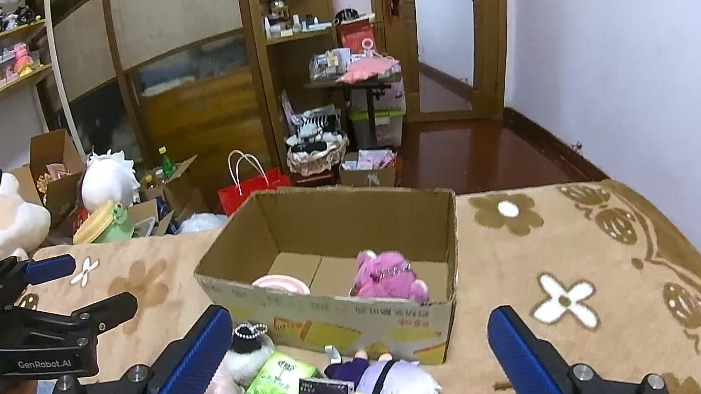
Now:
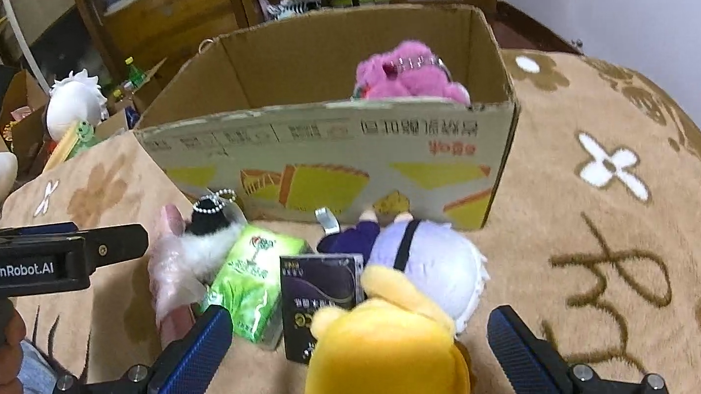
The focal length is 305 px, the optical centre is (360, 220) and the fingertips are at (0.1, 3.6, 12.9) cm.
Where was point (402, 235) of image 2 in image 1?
[380, 372]
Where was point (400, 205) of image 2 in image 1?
[383, 349]
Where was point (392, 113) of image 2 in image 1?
[374, 305]
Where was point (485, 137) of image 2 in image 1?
[434, 318]
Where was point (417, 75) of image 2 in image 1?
[391, 280]
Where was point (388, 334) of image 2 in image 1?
out of view
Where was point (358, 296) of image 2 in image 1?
out of view
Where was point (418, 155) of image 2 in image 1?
[392, 325]
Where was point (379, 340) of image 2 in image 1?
out of view
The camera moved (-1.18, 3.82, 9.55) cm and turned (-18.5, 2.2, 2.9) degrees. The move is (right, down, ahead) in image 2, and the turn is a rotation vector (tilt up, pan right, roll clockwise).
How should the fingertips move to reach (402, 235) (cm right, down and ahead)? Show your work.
Match in image 1: (380, 372)
Lens distortion: too large to triangulate
Depth by eye ≈ 16.8 cm
Right of the camera = (x - centre x) × depth / focal length = (402 - 360) × 16.8 / 305 = 2.3 cm
Down from the camera = (y - centre y) × depth / focal length = (235 - 220) × 16.8 / 305 = 0.8 cm
From the fingertips = (right, down, depth) - fingertips = (2.3, 0.8, 16.8) - (0.1, 3.6, 12.9) = (2.2, -2.8, 3.9) cm
Between the fingers? no
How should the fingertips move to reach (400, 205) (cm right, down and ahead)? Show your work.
Match in image 1: (383, 349)
Lens distortion: too large to triangulate
Depth by eye ≈ 19.4 cm
Right of the camera = (x - centre x) × depth / focal length = (400 - 360) × 19.4 / 305 = 2.5 cm
Down from the camera = (y - centre y) × depth / focal length = (205 - 220) × 19.4 / 305 = -1.0 cm
From the fingertips = (right, down, depth) - fingertips = (2.5, -1.0, 19.4) - (0.1, 3.6, 12.9) = (2.4, -4.6, 6.5) cm
Between the fingers? no
